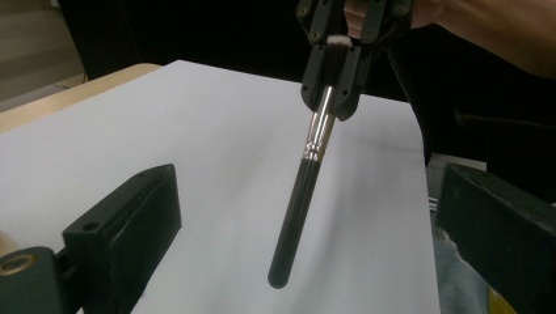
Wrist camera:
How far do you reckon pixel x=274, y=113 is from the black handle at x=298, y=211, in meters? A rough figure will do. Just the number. 0.30
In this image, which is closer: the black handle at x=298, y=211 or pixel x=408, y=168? black handle at x=298, y=211
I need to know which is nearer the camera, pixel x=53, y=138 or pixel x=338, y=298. pixel x=338, y=298
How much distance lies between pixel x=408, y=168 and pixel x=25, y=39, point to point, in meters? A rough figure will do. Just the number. 1.71
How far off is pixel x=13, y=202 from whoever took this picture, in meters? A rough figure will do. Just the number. 0.26
